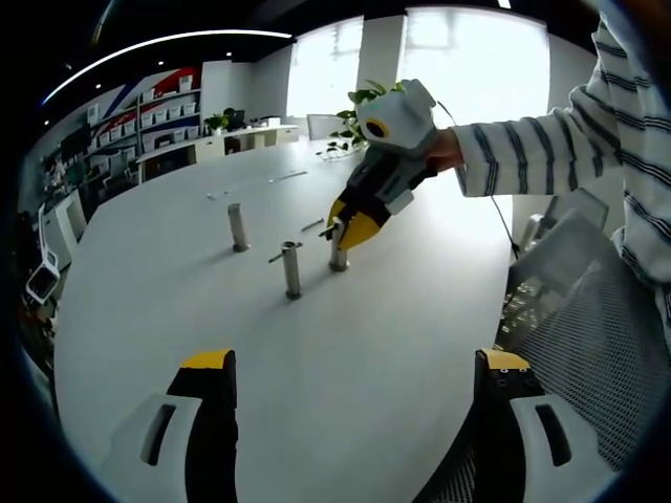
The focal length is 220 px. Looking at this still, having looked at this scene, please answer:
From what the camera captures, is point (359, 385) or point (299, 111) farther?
point (299, 111)

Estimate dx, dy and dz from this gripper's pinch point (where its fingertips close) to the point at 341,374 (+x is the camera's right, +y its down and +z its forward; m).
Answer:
(-0.010, 0.042, 0.048)

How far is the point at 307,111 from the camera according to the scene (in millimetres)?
3307

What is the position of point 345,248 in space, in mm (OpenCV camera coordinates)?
(-4, -6, 242)

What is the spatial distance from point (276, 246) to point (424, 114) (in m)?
0.251

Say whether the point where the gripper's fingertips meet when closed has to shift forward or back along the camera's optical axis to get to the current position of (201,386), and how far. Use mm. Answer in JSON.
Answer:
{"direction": "back", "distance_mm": 54}

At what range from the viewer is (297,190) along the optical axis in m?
0.491

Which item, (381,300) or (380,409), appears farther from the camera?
(381,300)

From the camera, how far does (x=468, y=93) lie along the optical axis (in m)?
1.630

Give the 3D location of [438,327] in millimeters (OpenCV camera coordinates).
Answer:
(95, 78, 209)

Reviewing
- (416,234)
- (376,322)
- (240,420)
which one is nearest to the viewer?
(240,420)

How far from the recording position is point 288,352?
0.175 metres

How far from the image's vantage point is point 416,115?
0.577 feet

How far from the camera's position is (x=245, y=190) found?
48.2 cm

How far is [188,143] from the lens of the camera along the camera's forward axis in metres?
2.086

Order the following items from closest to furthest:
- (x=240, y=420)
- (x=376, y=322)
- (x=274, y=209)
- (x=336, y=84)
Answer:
(x=240, y=420), (x=376, y=322), (x=274, y=209), (x=336, y=84)

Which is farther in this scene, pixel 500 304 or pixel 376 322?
pixel 500 304

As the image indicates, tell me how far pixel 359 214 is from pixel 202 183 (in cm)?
56.4

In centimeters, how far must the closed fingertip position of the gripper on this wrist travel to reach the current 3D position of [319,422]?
7.3

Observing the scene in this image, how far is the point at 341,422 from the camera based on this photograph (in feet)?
0.422

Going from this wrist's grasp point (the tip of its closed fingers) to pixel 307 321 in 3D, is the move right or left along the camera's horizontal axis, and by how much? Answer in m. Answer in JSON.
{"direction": "left", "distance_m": 0.044}

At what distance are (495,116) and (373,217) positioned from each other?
2.427 metres

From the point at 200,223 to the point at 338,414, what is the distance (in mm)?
382

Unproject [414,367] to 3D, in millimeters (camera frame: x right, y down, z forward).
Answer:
(59, 102, 172)

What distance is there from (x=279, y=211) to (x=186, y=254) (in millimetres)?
192

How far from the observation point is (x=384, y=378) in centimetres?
16.2

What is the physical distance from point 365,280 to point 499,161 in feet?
0.746
